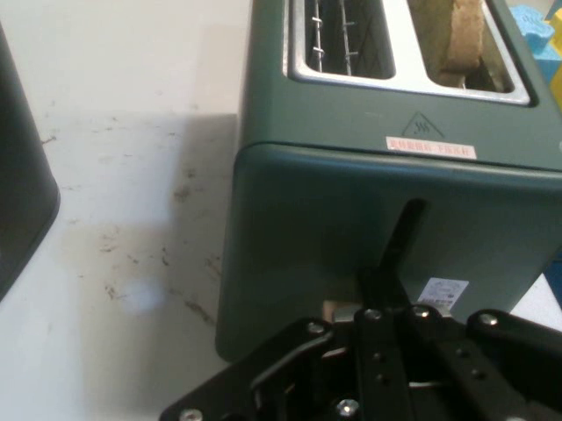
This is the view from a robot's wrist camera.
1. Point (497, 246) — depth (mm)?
Point (497, 246) sits about 197 mm away.
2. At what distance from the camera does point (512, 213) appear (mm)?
183 mm from the camera.
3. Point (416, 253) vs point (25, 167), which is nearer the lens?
Pretty sure it's point (416, 253).
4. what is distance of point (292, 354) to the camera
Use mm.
Estimated at 126 mm.
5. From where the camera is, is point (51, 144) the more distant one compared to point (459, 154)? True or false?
true
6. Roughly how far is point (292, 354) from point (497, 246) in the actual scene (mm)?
106 mm or so.
